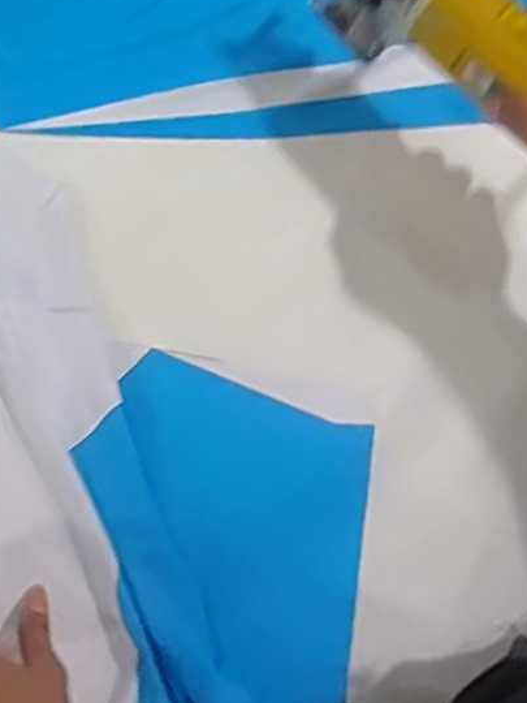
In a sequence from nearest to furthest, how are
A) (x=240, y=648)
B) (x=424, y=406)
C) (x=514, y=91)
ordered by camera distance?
(x=514, y=91) → (x=240, y=648) → (x=424, y=406)

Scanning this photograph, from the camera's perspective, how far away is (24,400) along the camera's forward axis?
586 mm

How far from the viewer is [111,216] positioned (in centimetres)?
61.6

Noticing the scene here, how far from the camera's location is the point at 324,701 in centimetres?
59.1

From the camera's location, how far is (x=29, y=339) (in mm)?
592

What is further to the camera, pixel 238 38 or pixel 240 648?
pixel 238 38

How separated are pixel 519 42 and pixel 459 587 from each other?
14.10 inches

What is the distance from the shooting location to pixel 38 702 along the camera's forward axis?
0.49m

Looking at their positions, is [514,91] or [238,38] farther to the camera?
[238,38]

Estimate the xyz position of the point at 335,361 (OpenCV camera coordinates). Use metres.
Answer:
(0.049, 0.005, 0.629)

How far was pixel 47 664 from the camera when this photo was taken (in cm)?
52.8

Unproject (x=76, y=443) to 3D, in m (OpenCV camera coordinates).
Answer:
(-0.127, 0.061, 0.583)

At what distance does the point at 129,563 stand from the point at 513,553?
26.0 cm

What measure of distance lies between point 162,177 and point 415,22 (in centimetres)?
20.6

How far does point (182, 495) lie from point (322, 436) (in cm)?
10.5

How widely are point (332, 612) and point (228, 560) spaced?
0.08 m

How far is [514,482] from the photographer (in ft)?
2.10

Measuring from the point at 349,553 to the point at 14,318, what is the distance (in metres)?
0.28

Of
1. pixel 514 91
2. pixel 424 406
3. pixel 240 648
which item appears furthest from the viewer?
pixel 424 406

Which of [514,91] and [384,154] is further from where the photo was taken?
[384,154]

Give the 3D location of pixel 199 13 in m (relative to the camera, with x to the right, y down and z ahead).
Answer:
(-0.049, -0.262, 0.641)

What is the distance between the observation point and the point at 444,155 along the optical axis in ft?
2.16

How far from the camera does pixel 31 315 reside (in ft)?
1.95
